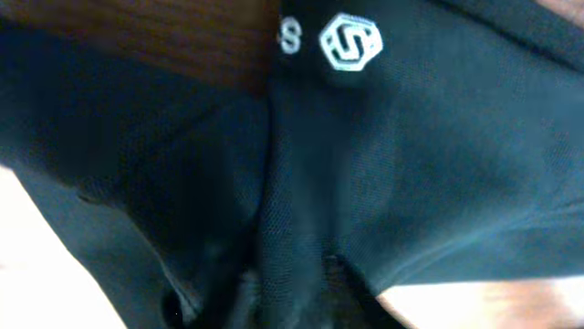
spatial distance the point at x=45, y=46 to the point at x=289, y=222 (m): 0.10
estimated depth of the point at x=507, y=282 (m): 0.27
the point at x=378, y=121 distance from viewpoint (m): 0.14
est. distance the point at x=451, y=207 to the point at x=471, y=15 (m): 0.10
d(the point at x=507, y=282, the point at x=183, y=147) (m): 0.31
